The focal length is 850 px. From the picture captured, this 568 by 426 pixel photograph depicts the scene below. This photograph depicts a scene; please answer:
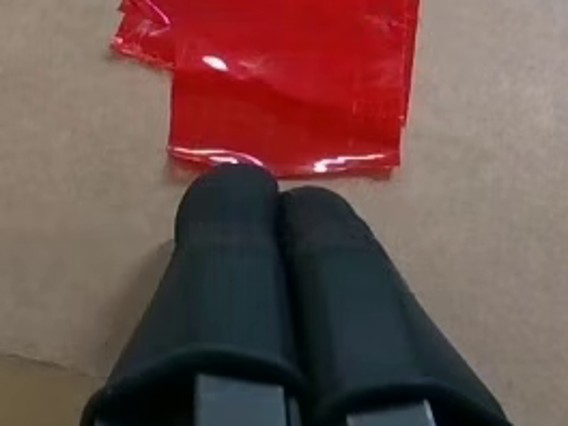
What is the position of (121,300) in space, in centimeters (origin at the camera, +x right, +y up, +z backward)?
(-1.9, -1.0, -9.6)

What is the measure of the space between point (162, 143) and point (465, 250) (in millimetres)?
42

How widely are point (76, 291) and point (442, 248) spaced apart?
4.7 cm

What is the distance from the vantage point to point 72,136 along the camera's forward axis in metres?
0.108

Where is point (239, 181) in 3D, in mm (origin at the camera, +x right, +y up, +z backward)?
(-5, 4, -100)

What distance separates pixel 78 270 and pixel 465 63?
6.9 cm

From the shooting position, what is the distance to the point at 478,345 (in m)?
0.103

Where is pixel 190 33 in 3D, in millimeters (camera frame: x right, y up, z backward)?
(-14, 27, -123)

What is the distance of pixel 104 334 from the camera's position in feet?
0.303

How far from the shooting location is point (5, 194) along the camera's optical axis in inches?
3.94

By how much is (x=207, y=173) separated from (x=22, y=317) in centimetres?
2.8

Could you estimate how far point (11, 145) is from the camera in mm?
105

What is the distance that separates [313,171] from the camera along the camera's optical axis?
0.376 ft

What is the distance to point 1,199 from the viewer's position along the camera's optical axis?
3.93 inches

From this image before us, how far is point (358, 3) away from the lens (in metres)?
0.134

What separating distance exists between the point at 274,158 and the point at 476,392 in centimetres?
5.3

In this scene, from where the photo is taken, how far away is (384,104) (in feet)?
0.405

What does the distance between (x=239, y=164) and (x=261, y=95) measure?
0.057 feet
